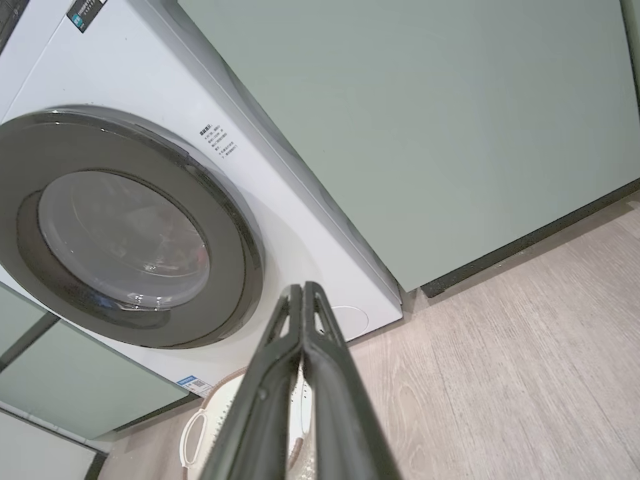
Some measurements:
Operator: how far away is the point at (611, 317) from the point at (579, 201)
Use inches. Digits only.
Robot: 7.2
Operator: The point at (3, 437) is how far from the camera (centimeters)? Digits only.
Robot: 88.9
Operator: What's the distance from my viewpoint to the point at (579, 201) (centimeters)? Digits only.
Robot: 53.3
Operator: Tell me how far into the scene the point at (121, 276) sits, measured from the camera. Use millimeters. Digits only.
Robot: 630
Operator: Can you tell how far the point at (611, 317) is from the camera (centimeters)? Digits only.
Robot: 48.4
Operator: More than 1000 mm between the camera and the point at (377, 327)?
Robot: No
